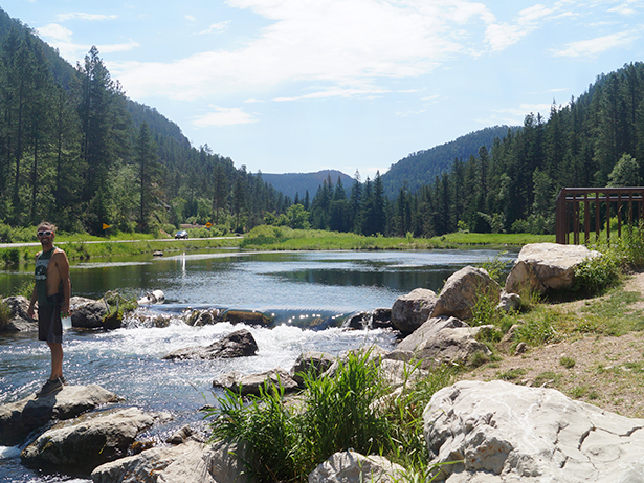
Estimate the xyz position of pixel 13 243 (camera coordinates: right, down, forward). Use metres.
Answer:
(-23.95, 0.15, 41.26)

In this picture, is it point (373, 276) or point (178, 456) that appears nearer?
point (178, 456)

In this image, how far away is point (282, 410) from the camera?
14.7 ft

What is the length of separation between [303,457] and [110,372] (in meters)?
7.05

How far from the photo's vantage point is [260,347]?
12.6 m

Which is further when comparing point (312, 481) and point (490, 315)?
point (490, 315)

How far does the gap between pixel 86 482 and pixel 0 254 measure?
97.0 ft

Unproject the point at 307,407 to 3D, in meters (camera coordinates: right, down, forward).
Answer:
(-0.12, 1.44, 4.46)

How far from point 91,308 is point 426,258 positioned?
100ft

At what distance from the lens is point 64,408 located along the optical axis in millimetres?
7459

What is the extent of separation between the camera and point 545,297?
8.89 metres

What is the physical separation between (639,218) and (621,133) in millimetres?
71487

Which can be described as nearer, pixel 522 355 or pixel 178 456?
pixel 178 456

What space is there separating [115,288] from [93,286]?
115cm

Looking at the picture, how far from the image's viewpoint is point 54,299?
7.53 meters

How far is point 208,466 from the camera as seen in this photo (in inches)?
173

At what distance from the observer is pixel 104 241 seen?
167ft

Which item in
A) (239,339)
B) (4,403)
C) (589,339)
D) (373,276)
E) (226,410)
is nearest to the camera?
(226,410)

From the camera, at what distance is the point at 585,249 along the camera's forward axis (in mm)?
9450

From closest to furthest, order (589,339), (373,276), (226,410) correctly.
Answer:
(226,410) < (589,339) < (373,276)

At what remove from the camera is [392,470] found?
3636 millimetres

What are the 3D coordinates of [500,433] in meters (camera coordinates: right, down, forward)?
(1.08, 1.16, 3.03)

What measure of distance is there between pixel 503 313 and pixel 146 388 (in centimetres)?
623
